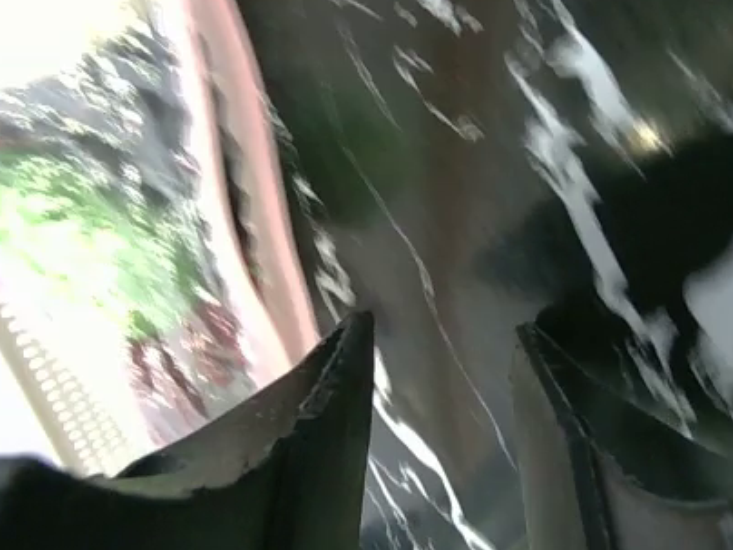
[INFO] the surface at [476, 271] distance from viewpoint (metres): 0.15
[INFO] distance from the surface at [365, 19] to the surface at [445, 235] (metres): 0.05
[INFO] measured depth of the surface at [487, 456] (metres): 0.19
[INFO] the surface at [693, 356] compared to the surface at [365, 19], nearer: surface at [693, 356]
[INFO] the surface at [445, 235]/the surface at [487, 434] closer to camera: surface at [445, 235]
